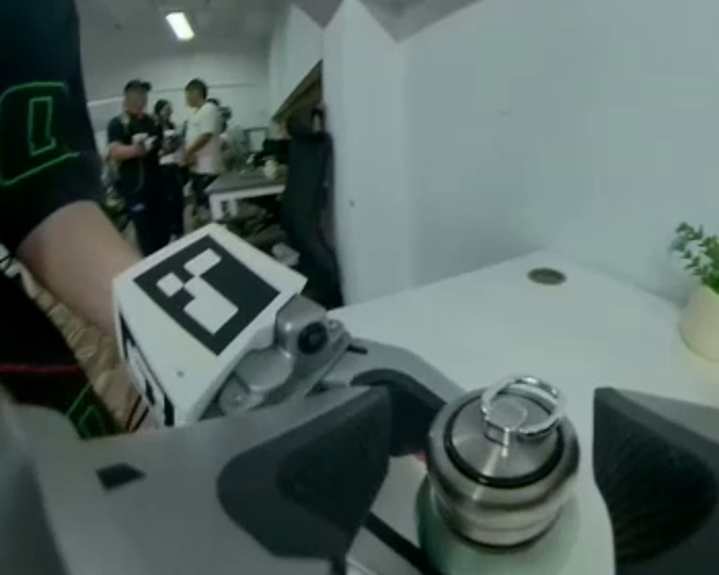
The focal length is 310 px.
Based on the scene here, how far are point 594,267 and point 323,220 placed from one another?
1129 millimetres

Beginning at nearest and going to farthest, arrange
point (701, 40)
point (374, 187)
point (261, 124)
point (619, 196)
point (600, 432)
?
point (600, 432), point (701, 40), point (619, 196), point (374, 187), point (261, 124)

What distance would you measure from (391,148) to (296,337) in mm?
989

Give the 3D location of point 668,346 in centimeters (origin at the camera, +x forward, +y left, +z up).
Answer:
(24.3, -35.0, -9.0)

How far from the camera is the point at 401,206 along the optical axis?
110.2 centimetres

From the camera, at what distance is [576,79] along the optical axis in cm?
35.2

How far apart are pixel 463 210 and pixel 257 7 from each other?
401.2 centimetres

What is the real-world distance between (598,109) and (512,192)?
0.262m

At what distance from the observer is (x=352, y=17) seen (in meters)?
0.801

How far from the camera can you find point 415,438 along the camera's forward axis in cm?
19.3

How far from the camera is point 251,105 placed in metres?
3.719

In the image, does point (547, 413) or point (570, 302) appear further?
point (570, 302)

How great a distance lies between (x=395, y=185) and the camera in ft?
3.501

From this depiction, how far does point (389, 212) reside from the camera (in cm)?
111.1

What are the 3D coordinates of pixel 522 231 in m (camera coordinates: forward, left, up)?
(0.583, -0.341, 0.117)

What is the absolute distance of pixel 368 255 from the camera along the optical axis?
3.891ft

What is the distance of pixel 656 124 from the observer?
0.253 meters

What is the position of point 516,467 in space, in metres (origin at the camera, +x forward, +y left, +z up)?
(0.079, -0.042, -0.056)

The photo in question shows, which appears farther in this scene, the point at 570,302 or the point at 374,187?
the point at 374,187

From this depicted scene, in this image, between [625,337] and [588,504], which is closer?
[588,504]

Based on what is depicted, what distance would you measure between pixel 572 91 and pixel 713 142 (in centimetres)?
26.1

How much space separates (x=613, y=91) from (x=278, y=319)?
0.534 meters

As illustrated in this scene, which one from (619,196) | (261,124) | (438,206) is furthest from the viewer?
(261,124)
